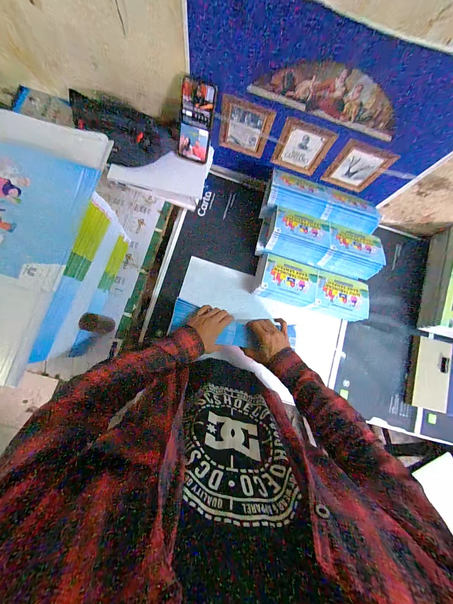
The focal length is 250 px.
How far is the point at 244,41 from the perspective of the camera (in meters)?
0.449

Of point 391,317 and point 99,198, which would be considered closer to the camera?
point 99,198

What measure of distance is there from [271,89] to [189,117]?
0.635 feet

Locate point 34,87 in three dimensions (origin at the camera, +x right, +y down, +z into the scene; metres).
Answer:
(-0.534, -0.598, 0.688)

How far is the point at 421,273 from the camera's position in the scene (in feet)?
2.549

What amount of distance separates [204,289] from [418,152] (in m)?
0.600

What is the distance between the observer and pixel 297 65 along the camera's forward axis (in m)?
0.451

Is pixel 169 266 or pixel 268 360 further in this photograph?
pixel 169 266

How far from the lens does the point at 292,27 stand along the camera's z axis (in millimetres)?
409

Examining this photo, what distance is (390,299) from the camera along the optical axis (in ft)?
2.566

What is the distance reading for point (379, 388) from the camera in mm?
760

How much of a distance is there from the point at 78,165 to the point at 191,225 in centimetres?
34.8

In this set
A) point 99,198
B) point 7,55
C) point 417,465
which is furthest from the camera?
point 417,465

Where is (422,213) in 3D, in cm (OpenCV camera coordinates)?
(57.3, -25.9, 72.4)

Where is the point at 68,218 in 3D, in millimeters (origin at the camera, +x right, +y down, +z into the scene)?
(-264, -139, 413)

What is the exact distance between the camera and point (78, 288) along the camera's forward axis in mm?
491

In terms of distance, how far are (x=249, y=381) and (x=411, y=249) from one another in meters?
0.742

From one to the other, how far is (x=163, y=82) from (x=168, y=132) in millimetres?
99

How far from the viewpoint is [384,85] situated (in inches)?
17.27

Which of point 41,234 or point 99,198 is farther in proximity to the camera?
point 99,198

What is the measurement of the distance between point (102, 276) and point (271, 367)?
44.0 centimetres

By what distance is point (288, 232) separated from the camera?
634 mm

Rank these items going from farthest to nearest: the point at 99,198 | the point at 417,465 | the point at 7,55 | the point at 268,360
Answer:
the point at 417,465 > the point at 7,55 > the point at 268,360 > the point at 99,198
